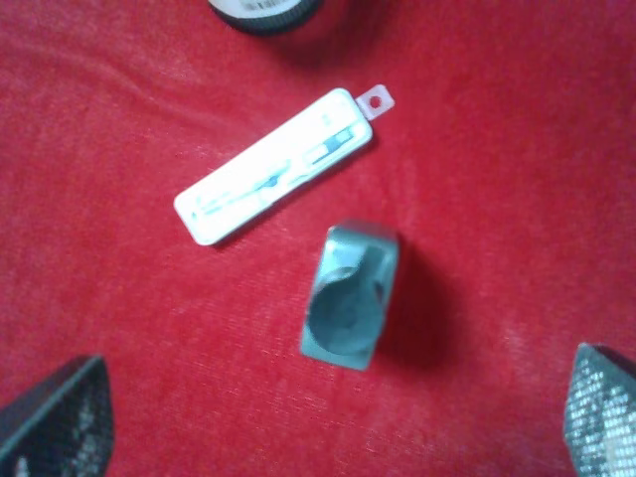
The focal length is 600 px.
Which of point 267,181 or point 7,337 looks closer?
point 267,181

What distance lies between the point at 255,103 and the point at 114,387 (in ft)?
0.674

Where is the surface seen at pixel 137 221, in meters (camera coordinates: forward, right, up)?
(0.389, -0.117, 0.012)

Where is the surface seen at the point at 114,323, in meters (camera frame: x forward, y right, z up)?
(0.396, -0.133, -0.055)

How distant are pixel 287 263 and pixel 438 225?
0.318ft

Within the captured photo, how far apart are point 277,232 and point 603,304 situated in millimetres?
202

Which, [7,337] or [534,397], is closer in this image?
[534,397]

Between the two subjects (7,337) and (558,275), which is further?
(7,337)

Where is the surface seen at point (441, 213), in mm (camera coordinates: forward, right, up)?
(370, 74, 16)

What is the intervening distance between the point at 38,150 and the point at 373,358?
25.1 centimetres

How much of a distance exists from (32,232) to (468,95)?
0.288 m

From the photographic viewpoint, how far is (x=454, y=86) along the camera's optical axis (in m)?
0.363

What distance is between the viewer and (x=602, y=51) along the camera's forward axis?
354mm

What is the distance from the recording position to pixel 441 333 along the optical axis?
37.7cm

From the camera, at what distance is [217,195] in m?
0.371

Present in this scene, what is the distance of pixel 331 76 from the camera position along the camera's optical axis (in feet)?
1.212

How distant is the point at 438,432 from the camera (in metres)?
0.383

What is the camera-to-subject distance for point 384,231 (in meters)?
0.333

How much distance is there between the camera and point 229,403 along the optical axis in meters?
0.393

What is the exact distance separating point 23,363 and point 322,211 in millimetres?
223

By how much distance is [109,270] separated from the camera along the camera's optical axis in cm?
39.3
